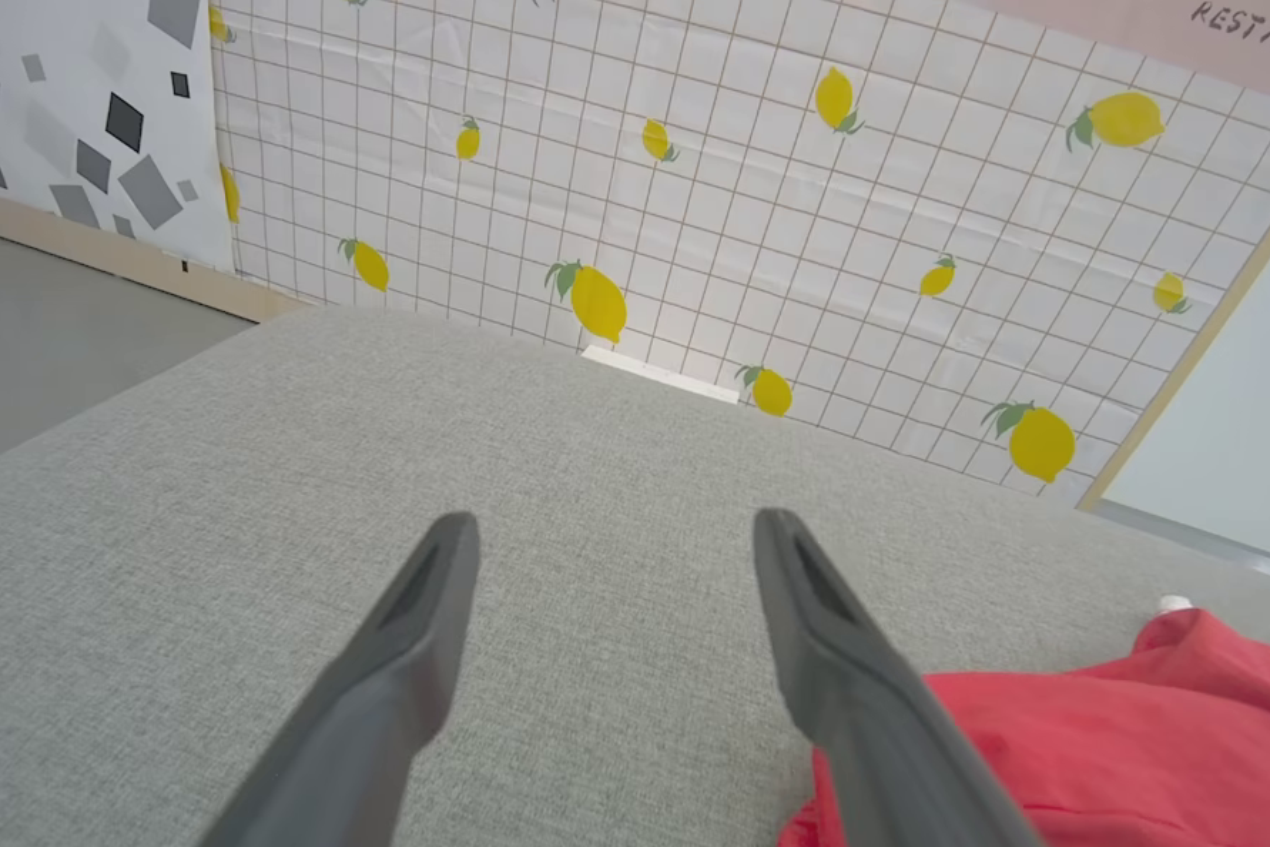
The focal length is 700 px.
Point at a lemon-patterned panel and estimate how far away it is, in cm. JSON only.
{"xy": [817, 210], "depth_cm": 79.2}
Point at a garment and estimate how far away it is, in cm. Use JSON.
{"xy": [1175, 796], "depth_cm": 16.1}
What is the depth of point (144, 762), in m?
0.18
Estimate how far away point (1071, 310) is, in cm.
76.8
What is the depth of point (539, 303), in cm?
94.8
